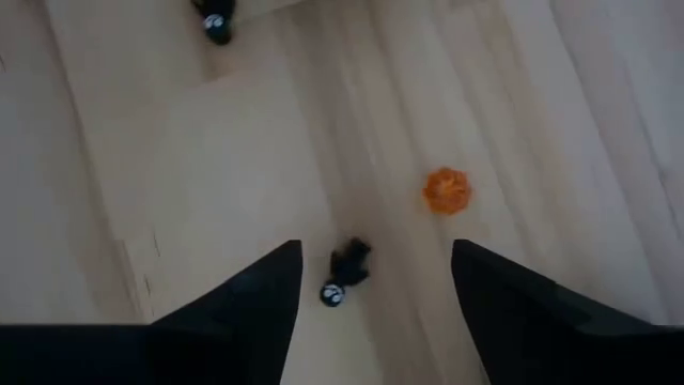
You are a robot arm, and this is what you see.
Counting pixel columns from the left edge, does the black trinket at (344,275) sit in a higher-numbered column than the orange trinket at (447,191)?
Answer:
no
Which side of centre would the orange trinket at (447,191) appear on in a copy of this photo wrongly mirrored left-to-right once, left or right?
Answer:
left
